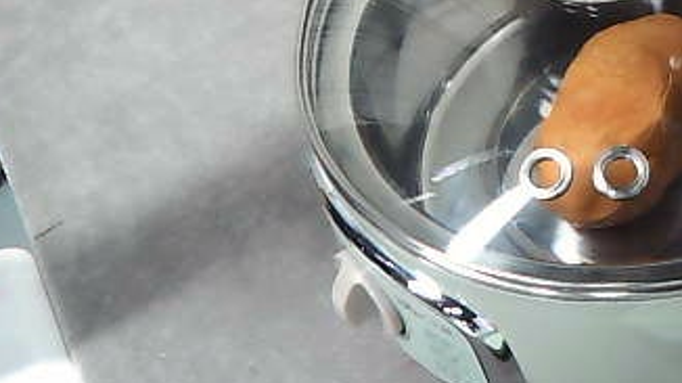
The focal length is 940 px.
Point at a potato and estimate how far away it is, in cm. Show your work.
Pixel: (641, 84)
Edge pixels: (575, 225), (678, 17)
Apparent size = √((678 - 575)² + (225 - 17)²) = 232 px
Real size ≈ 9.0 cm
Distance from the camera = focal length · real size / apparent size = 940 · 9.0 / 232 = 36.5 cm
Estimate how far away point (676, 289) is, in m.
0.273
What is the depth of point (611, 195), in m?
0.347
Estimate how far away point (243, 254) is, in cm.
49.2
